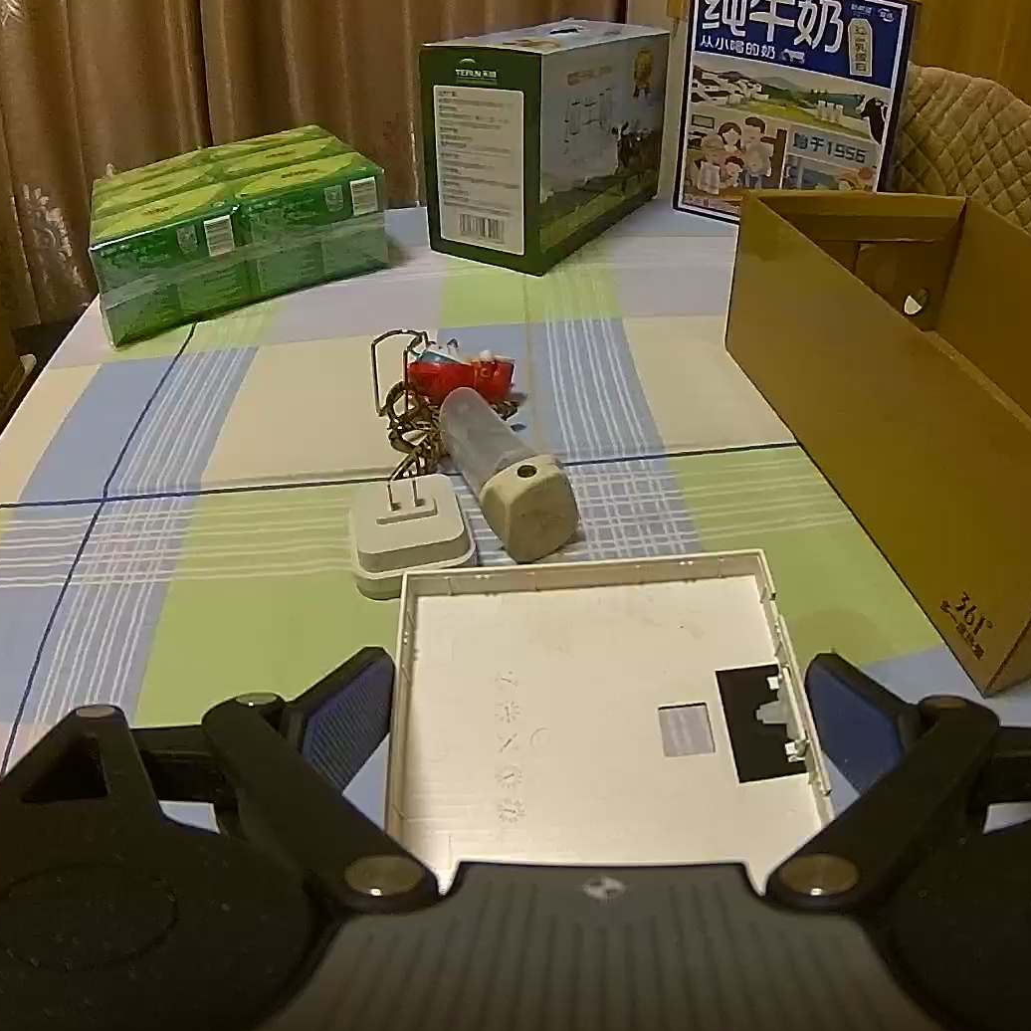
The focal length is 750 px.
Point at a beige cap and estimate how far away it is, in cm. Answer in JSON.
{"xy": [514, 477], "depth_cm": 36.3}
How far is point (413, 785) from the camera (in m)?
0.138
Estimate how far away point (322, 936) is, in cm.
5.2
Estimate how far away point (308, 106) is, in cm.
131.9
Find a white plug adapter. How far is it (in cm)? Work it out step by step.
Location: (411, 536)
Edges: (351, 558), (460, 509)
Span in the image = √((460 - 351)² + (558 - 509)²) = 120 px
Physical span ≈ 6.1 cm
Depth = focal length × physical span / span in the image = 750 × 6.1 / 120 = 38.1 cm
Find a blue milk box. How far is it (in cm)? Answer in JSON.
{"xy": [797, 89], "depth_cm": 64.7}
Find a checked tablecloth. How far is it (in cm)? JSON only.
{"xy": [125, 447], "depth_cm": 43.7}
